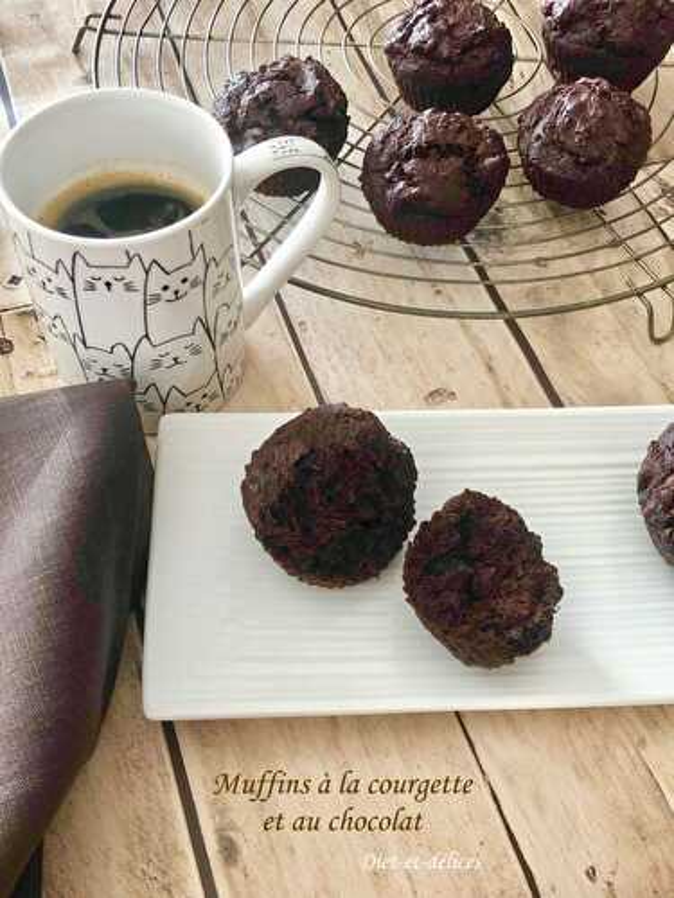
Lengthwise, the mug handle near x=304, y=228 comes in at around 2.8 inches.
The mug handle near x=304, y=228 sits 23.7 inches from the camera.
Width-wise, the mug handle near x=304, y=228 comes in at 1.4 inches.
